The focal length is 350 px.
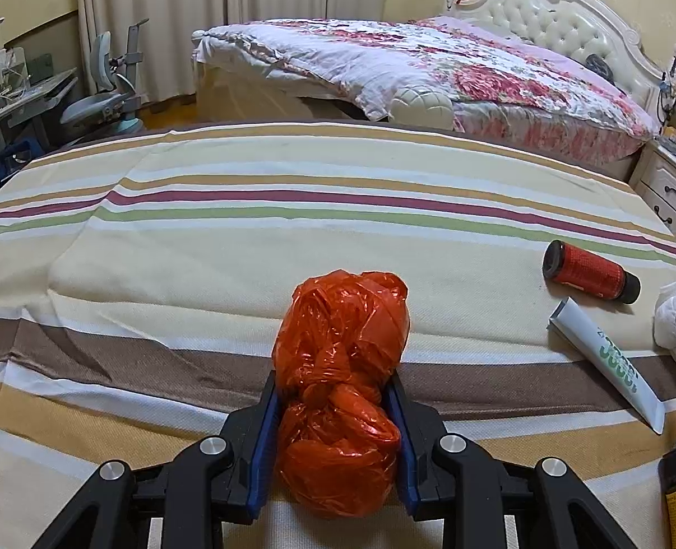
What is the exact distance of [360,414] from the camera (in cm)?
8.1

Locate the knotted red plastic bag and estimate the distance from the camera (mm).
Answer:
(340,367), 90 mm

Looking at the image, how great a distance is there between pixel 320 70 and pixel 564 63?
162.8 cm

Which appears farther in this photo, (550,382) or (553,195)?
(553,195)

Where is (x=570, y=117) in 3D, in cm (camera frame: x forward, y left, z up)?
(67.2, -60.0, 41.5)

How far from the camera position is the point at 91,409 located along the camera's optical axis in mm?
106

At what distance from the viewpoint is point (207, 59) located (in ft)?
4.35

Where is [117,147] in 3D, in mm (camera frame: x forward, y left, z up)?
(284, 224, 135)

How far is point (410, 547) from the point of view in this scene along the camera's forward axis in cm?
8.4

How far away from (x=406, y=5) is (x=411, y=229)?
3.35 metres

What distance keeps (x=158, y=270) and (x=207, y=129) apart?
7.79 inches

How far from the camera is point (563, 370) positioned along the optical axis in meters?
0.13

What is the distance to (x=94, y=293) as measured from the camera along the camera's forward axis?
0.15m

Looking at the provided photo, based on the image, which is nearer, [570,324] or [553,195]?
[570,324]

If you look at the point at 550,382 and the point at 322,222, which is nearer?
the point at 550,382

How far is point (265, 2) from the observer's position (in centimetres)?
195.4

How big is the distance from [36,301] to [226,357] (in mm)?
128

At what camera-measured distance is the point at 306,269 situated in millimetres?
169
